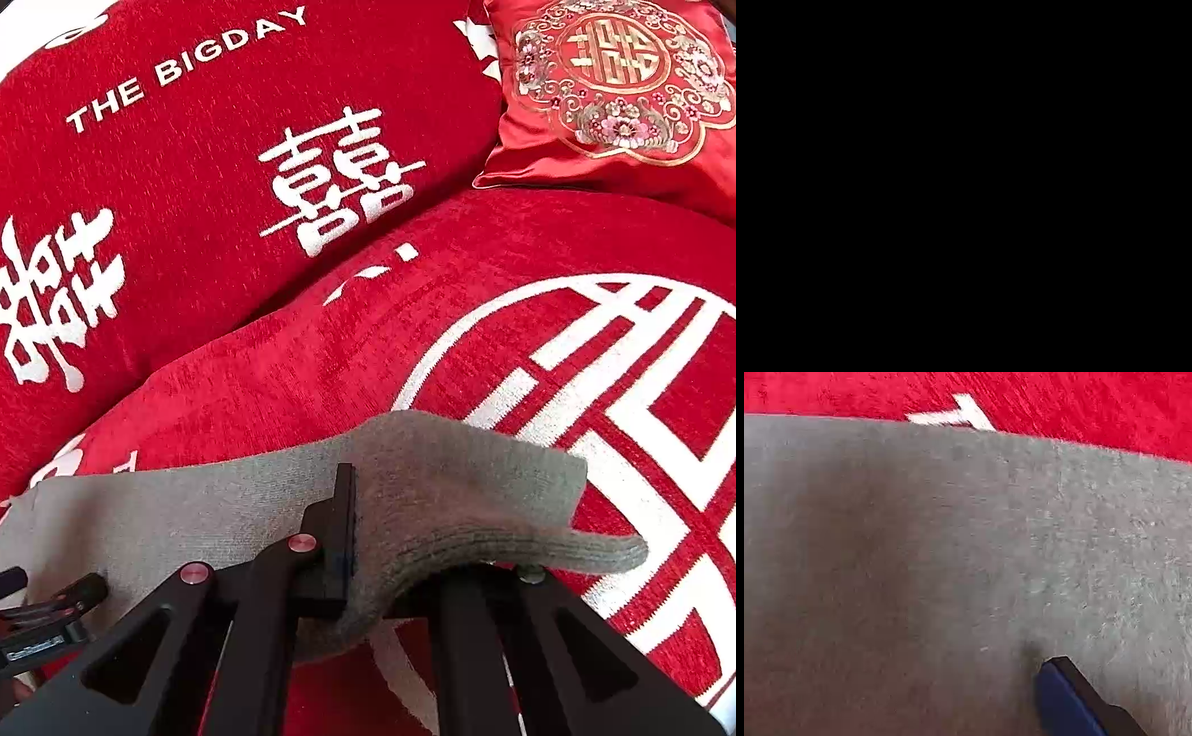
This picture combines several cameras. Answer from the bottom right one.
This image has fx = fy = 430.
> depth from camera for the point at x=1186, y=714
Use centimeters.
12.3 centimeters
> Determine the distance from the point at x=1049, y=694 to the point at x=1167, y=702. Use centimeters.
5.3 centimeters
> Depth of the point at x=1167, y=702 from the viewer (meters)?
0.125 meters
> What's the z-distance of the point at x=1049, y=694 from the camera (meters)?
0.104 meters
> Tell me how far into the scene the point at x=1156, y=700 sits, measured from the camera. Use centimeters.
12.6 centimeters
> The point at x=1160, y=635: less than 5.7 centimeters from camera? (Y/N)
N
